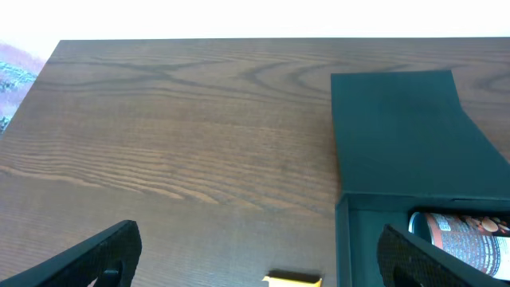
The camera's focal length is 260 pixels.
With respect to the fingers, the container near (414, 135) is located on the right.
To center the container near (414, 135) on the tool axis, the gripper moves 22.5cm to the right and 7.9cm down.
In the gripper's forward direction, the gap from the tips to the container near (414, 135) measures 26.4cm.
